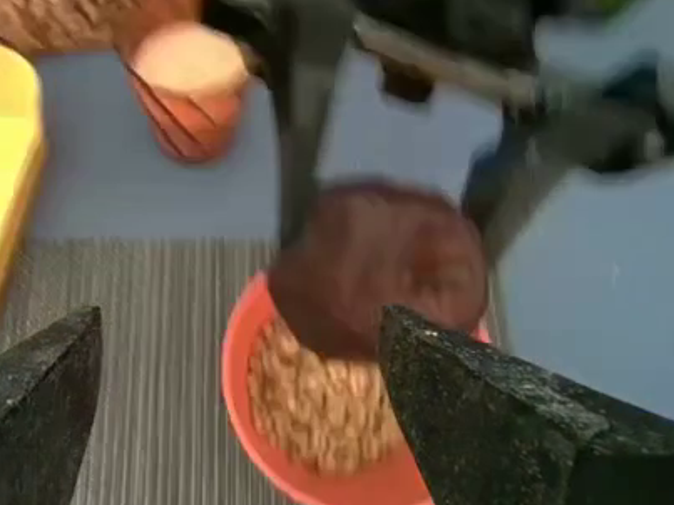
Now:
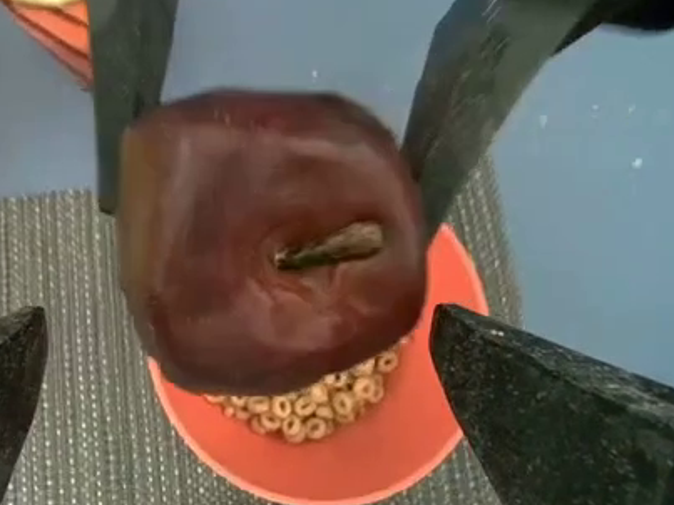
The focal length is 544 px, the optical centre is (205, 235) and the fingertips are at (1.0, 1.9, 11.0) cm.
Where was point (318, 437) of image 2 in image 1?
[346, 468]
